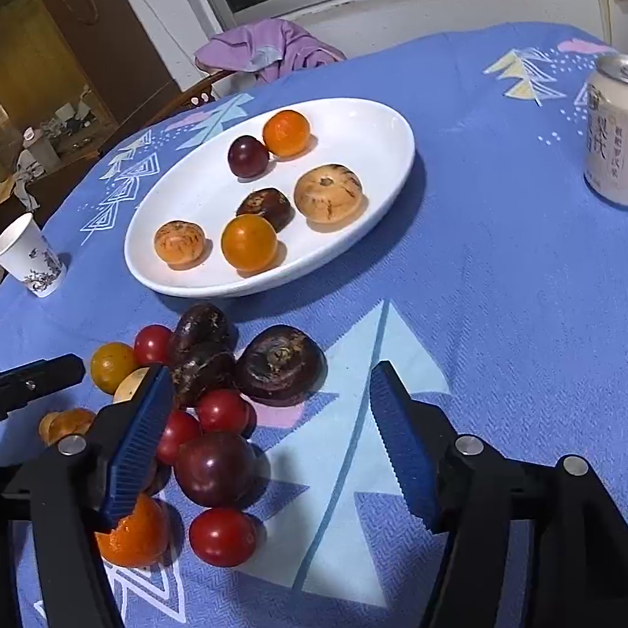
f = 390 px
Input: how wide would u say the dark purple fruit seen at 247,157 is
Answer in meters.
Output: about 0.041 m
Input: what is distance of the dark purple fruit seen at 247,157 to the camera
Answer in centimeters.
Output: about 35.0 cm
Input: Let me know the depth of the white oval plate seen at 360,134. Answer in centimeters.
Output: about 33.5 cm
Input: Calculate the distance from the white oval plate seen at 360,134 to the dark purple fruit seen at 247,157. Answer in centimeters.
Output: about 10.6 cm
